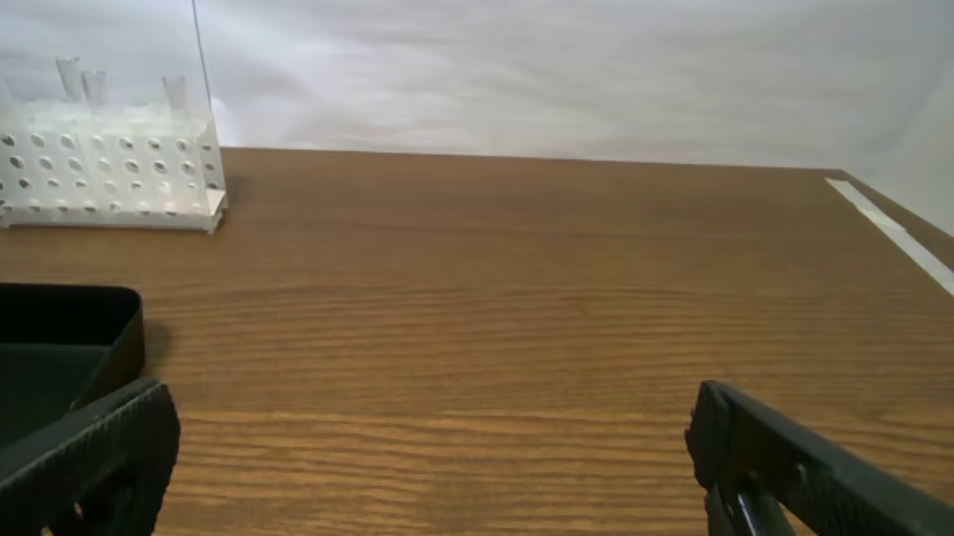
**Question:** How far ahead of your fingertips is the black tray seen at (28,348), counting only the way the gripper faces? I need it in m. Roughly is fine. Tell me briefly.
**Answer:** Approximately 0.18 meters.

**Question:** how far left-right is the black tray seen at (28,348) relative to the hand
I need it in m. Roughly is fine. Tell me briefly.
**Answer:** Roughly 0.26 meters to the left.

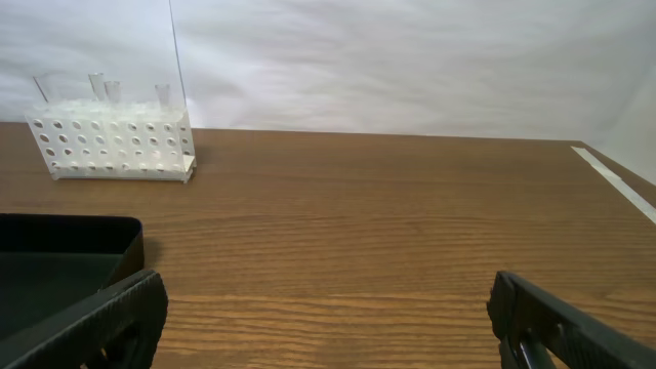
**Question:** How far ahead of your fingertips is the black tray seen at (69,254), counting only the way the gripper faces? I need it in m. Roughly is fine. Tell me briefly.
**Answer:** Approximately 0.18 meters.

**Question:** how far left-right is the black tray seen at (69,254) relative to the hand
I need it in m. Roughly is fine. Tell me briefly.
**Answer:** Roughly 0.26 meters to the left.

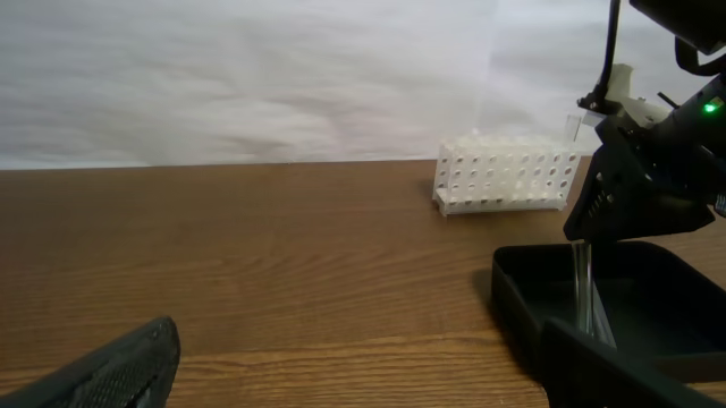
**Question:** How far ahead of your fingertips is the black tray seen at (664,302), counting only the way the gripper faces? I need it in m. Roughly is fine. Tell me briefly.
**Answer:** Approximately 0.22 meters.

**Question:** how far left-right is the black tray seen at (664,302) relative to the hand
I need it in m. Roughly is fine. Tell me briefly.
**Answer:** Roughly 0.29 meters to the right.

